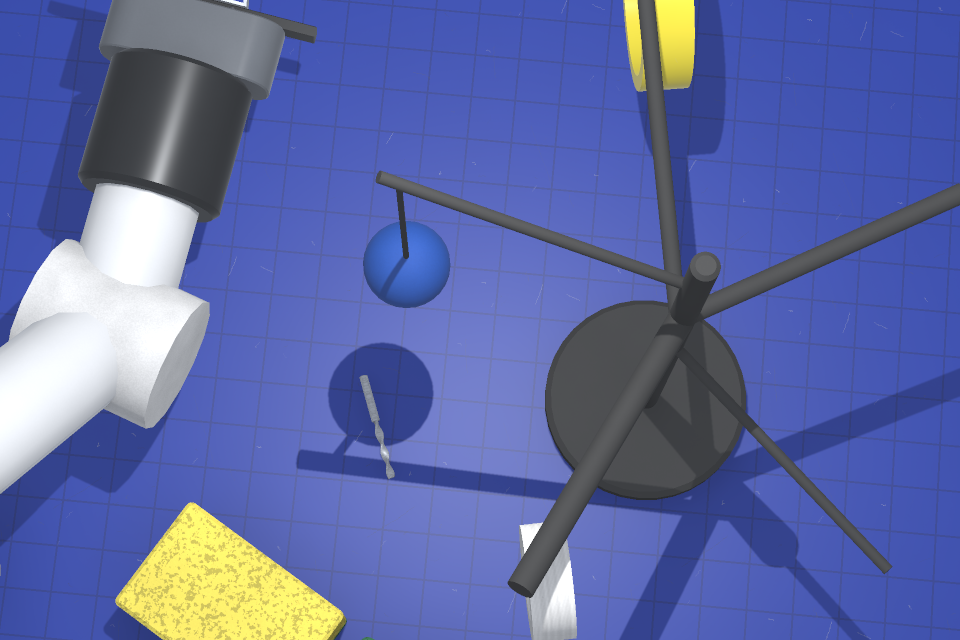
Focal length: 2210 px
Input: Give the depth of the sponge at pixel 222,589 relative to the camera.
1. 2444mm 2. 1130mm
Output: 2.
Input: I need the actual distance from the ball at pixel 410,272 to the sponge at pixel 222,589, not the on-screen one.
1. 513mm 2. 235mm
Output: 2.
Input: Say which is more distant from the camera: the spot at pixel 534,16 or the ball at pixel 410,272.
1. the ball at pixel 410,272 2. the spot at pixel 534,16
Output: 2.
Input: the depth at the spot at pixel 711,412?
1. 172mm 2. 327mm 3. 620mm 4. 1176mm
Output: 4.
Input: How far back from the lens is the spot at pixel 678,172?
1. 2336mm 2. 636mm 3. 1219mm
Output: 3.
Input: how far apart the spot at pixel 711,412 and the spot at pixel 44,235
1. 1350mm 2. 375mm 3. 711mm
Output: 2.
